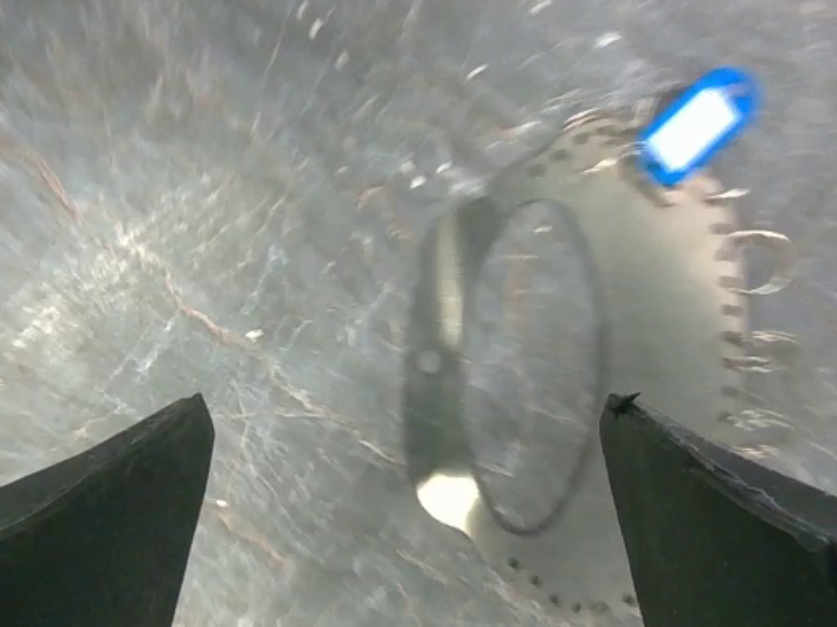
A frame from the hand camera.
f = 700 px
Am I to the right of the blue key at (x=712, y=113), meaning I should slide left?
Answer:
No
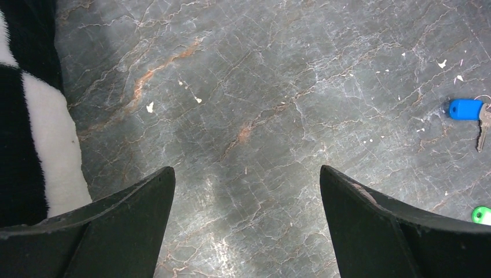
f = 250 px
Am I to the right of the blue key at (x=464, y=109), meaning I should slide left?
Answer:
No
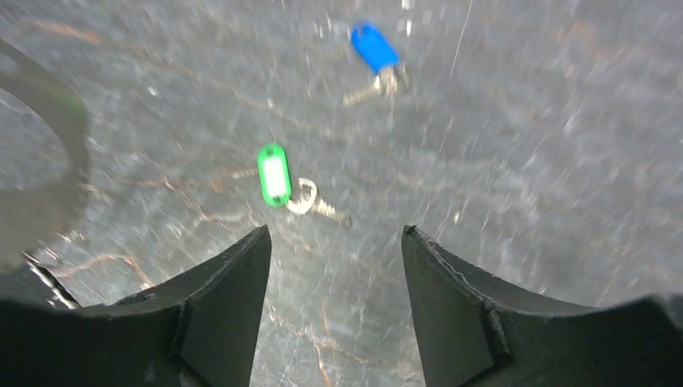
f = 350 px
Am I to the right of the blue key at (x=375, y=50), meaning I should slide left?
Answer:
No
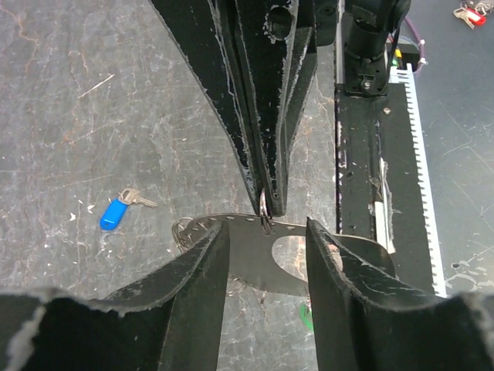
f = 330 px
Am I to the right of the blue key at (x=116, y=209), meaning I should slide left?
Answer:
Yes
